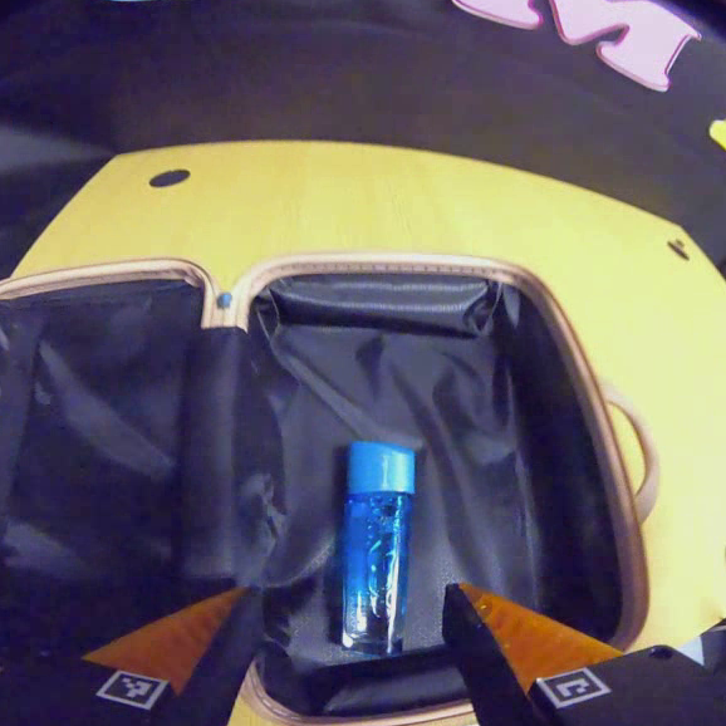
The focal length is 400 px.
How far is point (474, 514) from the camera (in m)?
0.241
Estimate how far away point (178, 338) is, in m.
0.229
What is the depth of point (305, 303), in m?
0.262
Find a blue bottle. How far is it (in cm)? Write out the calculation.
Pixel: (377, 544)
Edges: (340, 547), (409, 551)
Apparent size = √((409 - 340)² + (551 - 547)²) = 69 px
Real size ≈ 3.9 cm
Distance from the camera = focal length × real size / apparent size = 400 × 3.9 / 69 = 22.6 cm
